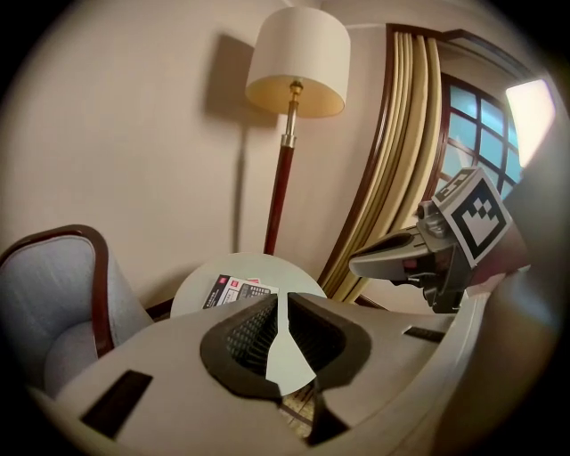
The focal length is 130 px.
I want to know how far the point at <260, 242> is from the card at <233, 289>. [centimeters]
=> 84.6 centimeters
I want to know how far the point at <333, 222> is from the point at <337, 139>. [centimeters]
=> 51.0 centimeters
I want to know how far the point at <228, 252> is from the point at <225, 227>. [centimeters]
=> 21.5 centimeters
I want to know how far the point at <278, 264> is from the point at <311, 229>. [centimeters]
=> 45.9 centimeters
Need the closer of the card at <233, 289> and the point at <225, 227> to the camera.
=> Closer: the card at <233, 289>
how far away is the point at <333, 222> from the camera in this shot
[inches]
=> It's about 32.5 inches away.
